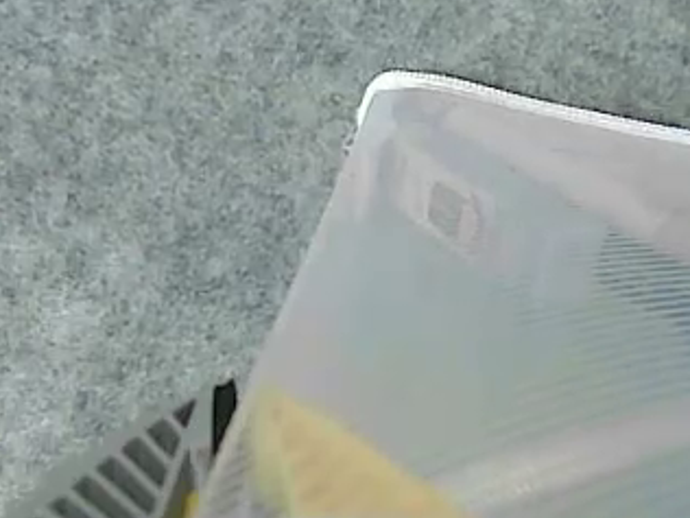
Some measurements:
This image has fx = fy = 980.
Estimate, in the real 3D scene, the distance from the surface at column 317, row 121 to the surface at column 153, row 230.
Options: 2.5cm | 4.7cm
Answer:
4.7cm
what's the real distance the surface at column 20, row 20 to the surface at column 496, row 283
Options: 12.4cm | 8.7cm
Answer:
12.4cm
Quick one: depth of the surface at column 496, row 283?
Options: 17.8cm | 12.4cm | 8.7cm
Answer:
17.8cm
